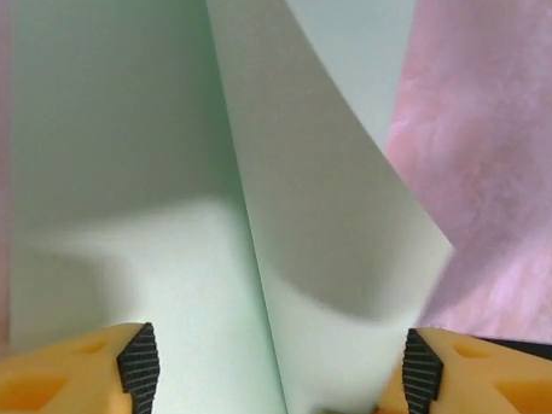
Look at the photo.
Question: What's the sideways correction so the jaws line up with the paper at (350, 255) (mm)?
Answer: 14 millimeters right

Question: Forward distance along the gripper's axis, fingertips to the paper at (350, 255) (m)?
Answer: approximately 0.01 meters

